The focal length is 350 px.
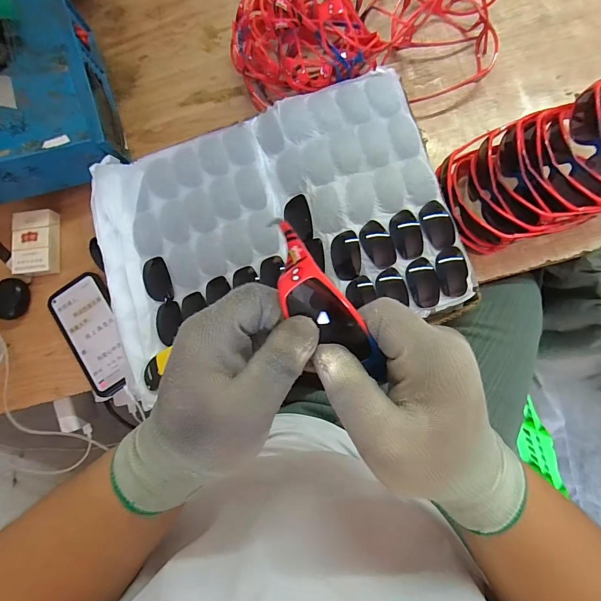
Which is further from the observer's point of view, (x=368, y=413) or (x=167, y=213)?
(x=167, y=213)

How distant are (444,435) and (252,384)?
0.094 m

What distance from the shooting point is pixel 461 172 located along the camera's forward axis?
18.25 inches

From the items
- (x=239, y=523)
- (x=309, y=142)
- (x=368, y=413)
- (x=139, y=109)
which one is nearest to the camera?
(x=368, y=413)

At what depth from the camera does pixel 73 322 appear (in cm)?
48.9

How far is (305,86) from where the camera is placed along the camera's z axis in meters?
0.440

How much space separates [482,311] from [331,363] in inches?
12.93

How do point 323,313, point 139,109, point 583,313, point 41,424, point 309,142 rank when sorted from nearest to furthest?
point 323,313 < point 309,142 < point 583,313 < point 139,109 < point 41,424

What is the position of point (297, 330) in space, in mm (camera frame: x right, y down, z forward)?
(-2, 15, 180)

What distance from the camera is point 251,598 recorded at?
0.211m

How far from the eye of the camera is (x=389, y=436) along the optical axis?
0.166 meters

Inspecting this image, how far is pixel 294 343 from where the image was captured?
17.8 cm

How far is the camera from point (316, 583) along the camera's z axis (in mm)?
228

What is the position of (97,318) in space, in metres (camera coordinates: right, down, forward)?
(-0.282, 0.025, 0.487)

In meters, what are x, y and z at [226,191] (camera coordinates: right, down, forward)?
(-0.090, -0.133, 0.429)

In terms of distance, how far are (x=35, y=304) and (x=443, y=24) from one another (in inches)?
27.86

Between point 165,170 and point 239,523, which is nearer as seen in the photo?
point 239,523

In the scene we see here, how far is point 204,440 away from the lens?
0.167 meters

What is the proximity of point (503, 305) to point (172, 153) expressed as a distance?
45.7cm

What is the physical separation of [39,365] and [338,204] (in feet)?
1.551

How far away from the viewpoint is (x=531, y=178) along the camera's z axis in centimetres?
40.3

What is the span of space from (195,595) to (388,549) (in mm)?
135
